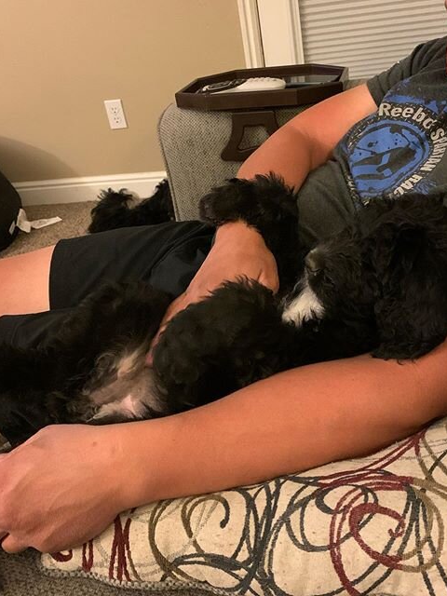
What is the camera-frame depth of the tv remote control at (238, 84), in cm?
185.4
